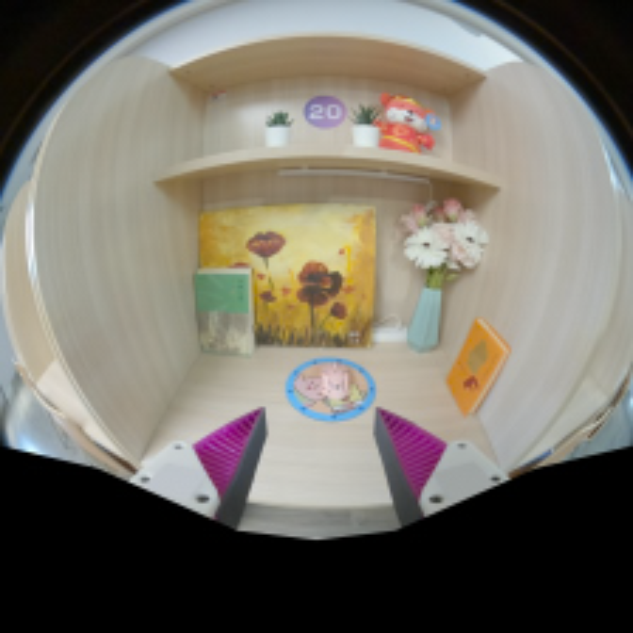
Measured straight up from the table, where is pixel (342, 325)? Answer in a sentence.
Relative to the table, the height of pixel (342, 325) is 3.0 inches.

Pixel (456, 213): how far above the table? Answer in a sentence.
Measured up from the table, pixel (456, 213) is at 16.0 inches.

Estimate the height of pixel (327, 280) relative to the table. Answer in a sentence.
Measured up from the table, pixel (327, 280) is at 7.8 inches.

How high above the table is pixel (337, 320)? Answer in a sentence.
Pixel (337, 320) is 3.6 inches above the table.

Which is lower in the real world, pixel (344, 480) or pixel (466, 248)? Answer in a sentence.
Of pixel (344, 480) and pixel (466, 248), pixel (344, 480) is lower.

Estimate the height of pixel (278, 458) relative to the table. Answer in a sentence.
Pixel (278, 458) is 0.0 inches above the table.

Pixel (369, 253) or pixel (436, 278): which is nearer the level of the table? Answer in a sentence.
Of pixel (369, 253) and pixel (436, 278), pixel (436, 278) is lower.

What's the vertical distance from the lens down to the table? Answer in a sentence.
The camera is 16.9 inches above the table.

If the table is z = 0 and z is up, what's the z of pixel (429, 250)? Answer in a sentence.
Pixel (429, 250) is 12.2 inches above the table.

